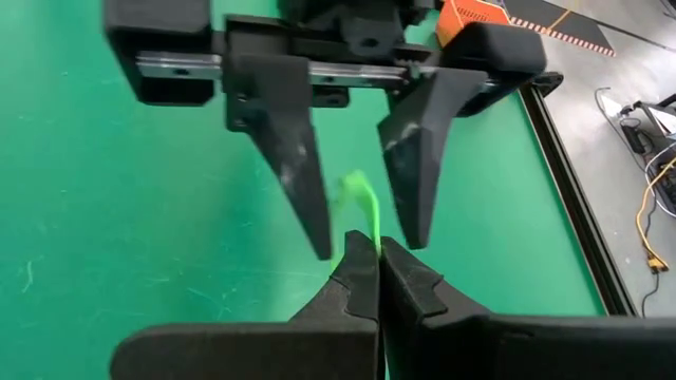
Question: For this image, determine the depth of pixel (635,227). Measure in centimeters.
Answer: 197.2 centimeters

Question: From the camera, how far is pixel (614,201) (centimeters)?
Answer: 202.8 centimeters

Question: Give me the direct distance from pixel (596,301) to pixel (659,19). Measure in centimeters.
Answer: 524.4 centimeters

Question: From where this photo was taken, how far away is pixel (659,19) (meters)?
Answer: 3.884 meters

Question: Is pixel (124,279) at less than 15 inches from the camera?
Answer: yes

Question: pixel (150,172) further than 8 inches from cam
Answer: yes

